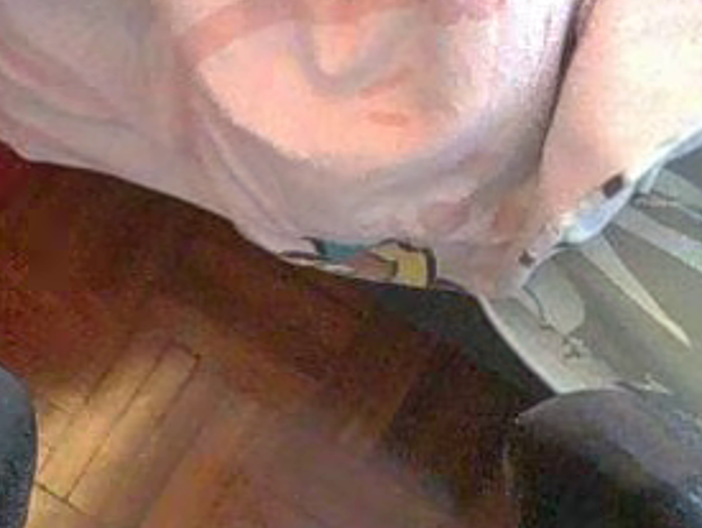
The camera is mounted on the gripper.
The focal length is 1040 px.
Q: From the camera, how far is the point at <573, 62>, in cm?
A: 26.2
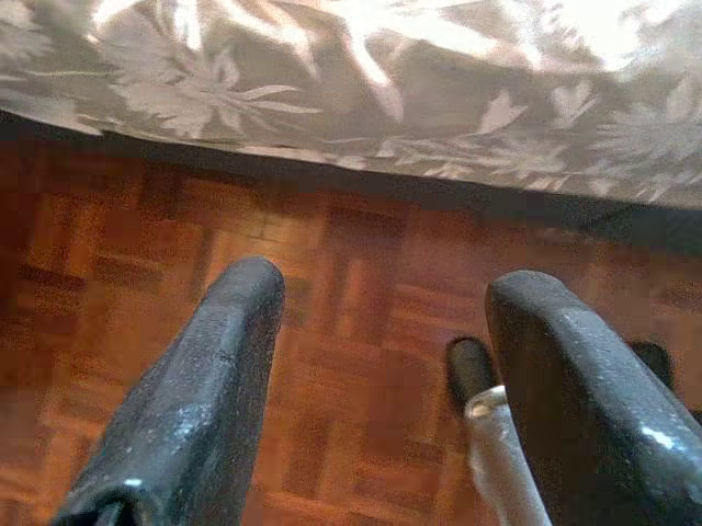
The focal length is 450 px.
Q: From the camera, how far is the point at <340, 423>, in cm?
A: 69.3
